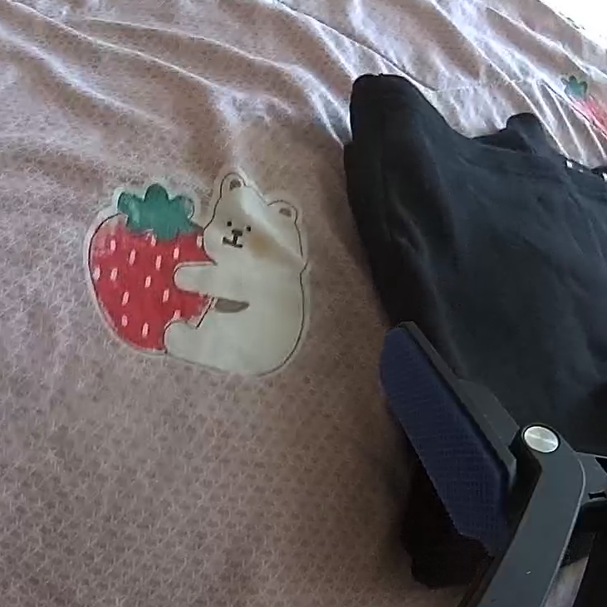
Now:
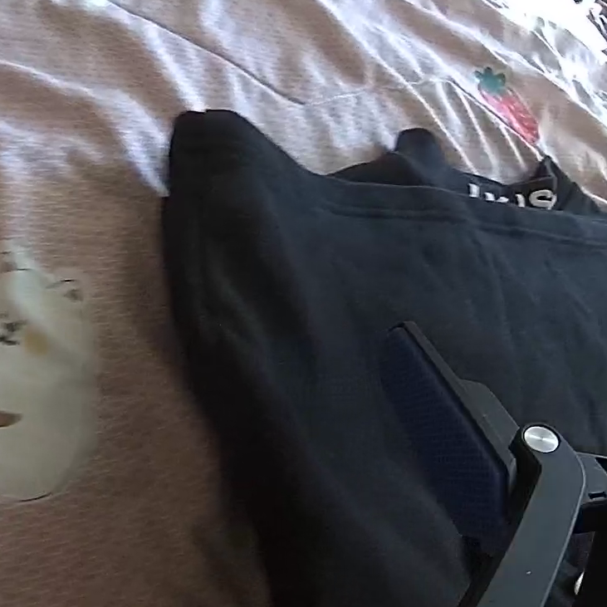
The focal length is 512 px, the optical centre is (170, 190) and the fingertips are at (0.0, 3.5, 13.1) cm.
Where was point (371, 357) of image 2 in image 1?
[505, 269]
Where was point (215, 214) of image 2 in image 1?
[391, 150]
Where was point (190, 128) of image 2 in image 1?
[368, 87]
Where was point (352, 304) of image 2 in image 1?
[491, 226]
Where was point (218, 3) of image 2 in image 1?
[361, 8]
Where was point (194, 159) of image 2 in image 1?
[374, 110]
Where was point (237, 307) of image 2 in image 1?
[409, 222]
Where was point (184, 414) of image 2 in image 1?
[377, 309]
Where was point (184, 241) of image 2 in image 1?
[370, 168]
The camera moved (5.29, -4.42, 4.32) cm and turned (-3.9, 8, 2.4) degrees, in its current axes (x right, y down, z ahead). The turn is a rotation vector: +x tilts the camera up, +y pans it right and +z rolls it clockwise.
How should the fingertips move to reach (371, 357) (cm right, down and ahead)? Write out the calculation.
In image 1: (505, 269)
Lens distortion: large, but it mostly cancels out here
With the camera's turn undone = (505, 269) rotated by (3.9, -8, -2.4) degrees = (411, 218)
Shift in y = 218 - 357 = -139 px
Pixels from centre = 218 - 190 = 28 px
Depth = (focal length · move down - pixels from centre · move ahead) / shift = (512 · (-4.42) - 28 · 4.32) / (-139) = (-2263.04 - 120.96) / (-139) = -2384 / (-139) = 17.2 cm
Right of the camera ≈ 7.4 cm
Down from the camera ≈ 6.2 cm
From the fingertips = (right, down, depth) - fingertips = (7.4, 6.2, 17.2) - (0.0, 3.5, 13.1) = (7.4, 2.7, 4.1) cm
If I closed now, would that point be between the fingertips? no
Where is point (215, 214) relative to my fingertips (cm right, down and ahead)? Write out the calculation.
In image 1: (391, 150)
Lens distortion: large, but it mostly cancels out here
With the camera's turn undone = (391, 150) rotated by (3.9, -8, -2.4) degrees = (309, 110)
Shift in y = 110 - 214 = -104 px
Pixels from centre = 110 - 190 = -80 px
Depth = (focal length · move down - pixels from centre · move ahead) / shift = (512 · (-4.42) - (-80) · 4.32) / (-104) = (-2263.04 - (-345.6)) / (-104) = -1917.44 / (-104) = 18.4 cm
Right of the camera = (x - centre x) · depth / focal length = (215 - 170) · 18.4 / 512 = 1.6 cm
Down from the camera = (y - centre y) · depth / focal length = (214 - 190) · 18.4 / 512 = 0.9 cm
From the fingertips = (right, down, depth) - fingertips = (1.6, 0.9, 18.4) - (0.0, 3.5, 13.1) = (1.6, -2.6, 5.3) cm
If I closed now, would that point be between the fingertips? no
